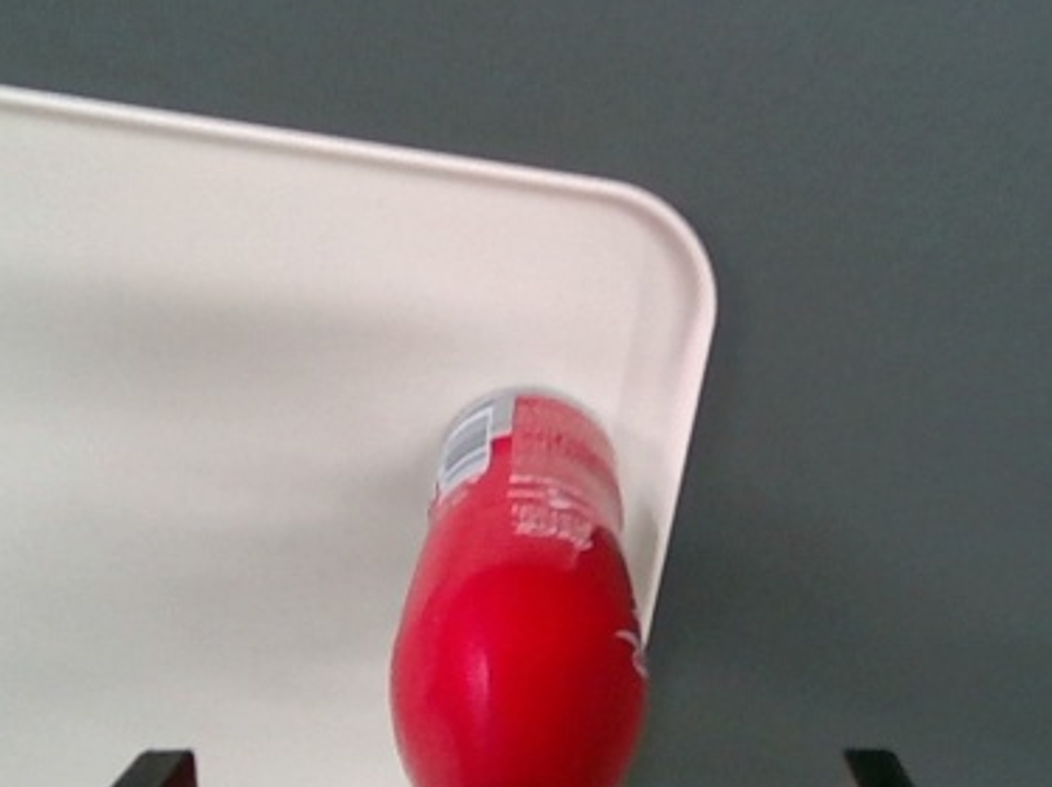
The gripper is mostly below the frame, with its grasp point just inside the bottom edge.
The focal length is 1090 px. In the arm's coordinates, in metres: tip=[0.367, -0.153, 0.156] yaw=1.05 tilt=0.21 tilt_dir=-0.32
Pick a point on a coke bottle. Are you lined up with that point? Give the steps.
Coke bottle: at (516, 664)
Going straight down, the gripper lands at: (512, 581)
Offset right in the image ≈ 0.000 m
Offset up in the image ≈ -0.007 m
Image right, in the arm's axes = (cos(yaw), sin(yaw)) = (cos(1.05), sin(1.05)) = (0.498, 0.867)
Image up, in the arm's axes = (-sin(yaw), cos(yaw)) = (-0.867, 0.498)
Move = offset right · image right + offset up · image up = 0.000 · (0.498, 0.867) + (-0.007) · (-0.867, 0.498) = (0.006, -0.003) m
New position = tip + move = (0.367, -0.153) + (0.006, -0.003) = (0.373, -0.156) m
Distance to move = √(0.006² + (-0.003)²) = 0.007 m
Lined up (within 0.02 m)? 0.007 < 0.02, so yes
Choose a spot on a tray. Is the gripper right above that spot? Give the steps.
Tray: at (1, 285)
Going straight down, the gripper lands at: (512, 581)
Offset right in the image ≈ -0.136 m
Offset up in the image ≈ 0.037 m
Image right, in the arm's axes = (cos(yaw), sin(yaw)) = (cos(1.05), sin(1.05)) = (0.498, 0.867)
Image up, in the arm's axes = (-sin(yaw), cos(yaw)) = (-0.867, 0.498)
Move = offset right · image right + offset up · image up = -0.136 · (0.498, 0.867) + 0.037 · (-0.867, 0.498) = (-0.100, -0.099) m
New position = tip + move = (0.367, -0.153) + (-0.100, -0.099) = (0.267, -0.252) m
Distance to move = √((-0.100)² + (-0.099)²) = 0.141 m
Lined up (within 0.02 m)? 0.141 ≥ 0.02, so no
